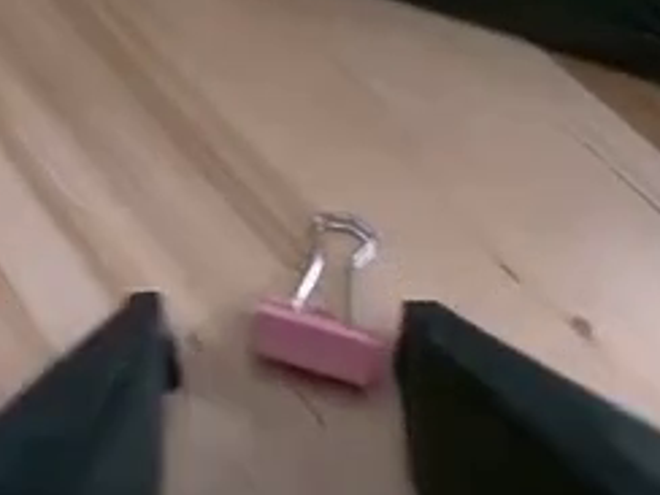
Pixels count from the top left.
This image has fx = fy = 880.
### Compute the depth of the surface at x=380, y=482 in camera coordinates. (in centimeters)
The depth is 11.4cm.

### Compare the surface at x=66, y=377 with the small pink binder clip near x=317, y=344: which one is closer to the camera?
Should be the surface at x=66, y=377.

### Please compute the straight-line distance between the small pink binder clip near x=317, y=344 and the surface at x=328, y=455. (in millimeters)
Close to 14mm.

